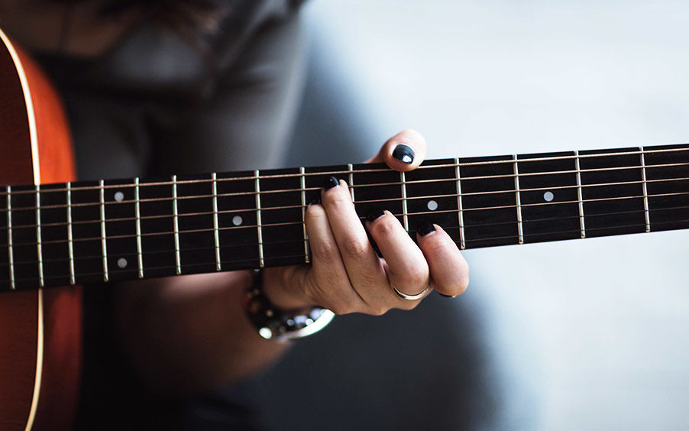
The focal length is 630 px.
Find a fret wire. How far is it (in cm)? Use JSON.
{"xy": [10, 238], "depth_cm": 33.3}
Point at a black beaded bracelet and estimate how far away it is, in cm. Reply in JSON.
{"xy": [280, 317], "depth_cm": 37.3}
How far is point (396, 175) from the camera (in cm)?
30.7
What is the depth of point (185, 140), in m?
0.505
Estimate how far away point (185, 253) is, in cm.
31.4
